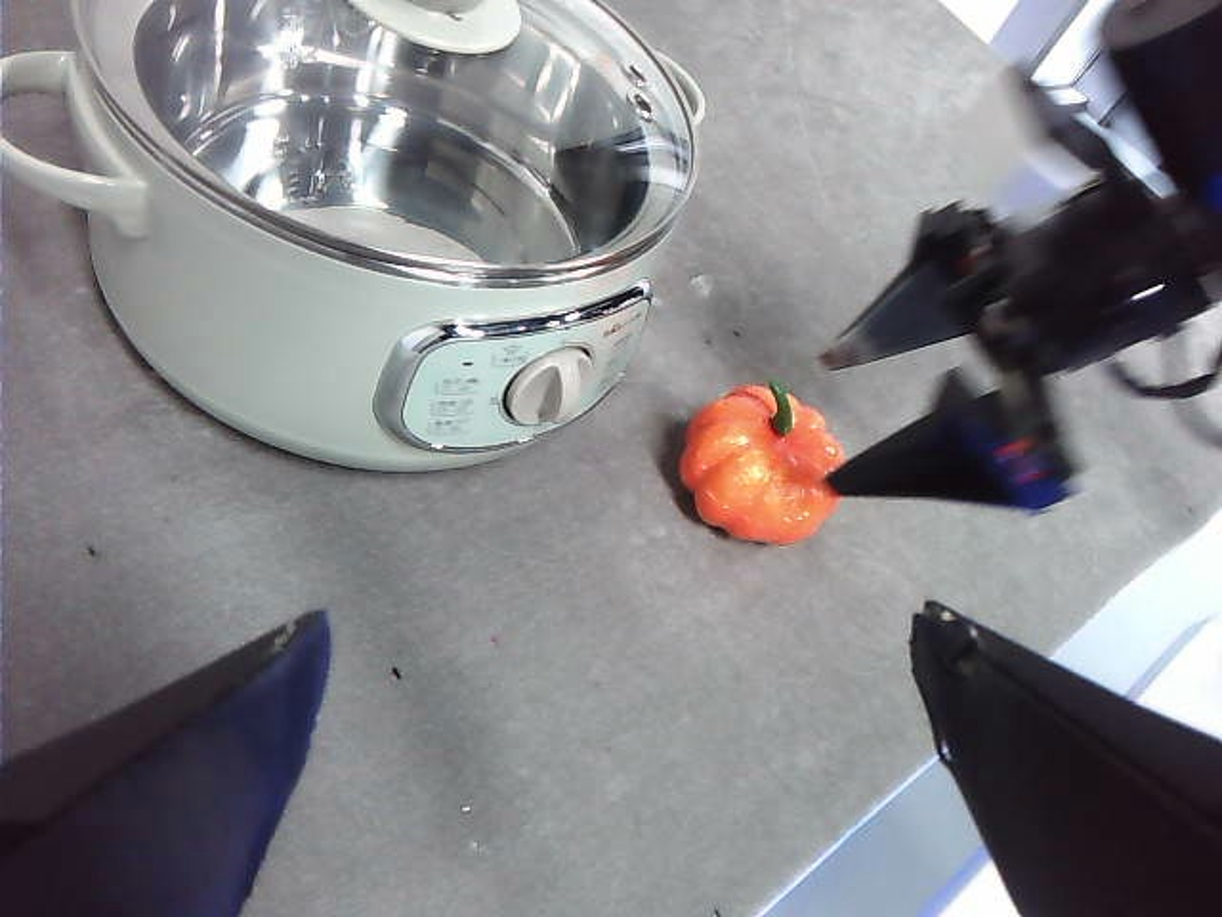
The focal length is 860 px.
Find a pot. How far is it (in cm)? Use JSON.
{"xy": [455, 163], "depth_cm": 47.5}
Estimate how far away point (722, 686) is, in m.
0.40
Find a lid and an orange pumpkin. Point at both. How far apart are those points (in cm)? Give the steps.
Lid: at (531, 161), depth ≈ 46.0 cm
Orange pumpkin: at (760, 453), depth ≈ 42.6 cm
Gap across the image ≈ 19.4 cm
Depth gap = 46.0 − 42.6 = 3.4 cm
Total distance = √(gap across the image² + depth gap²) = √(19.4² + 3.4²) = 19.7 cm
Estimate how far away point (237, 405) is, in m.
0.36
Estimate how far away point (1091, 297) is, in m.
0.32
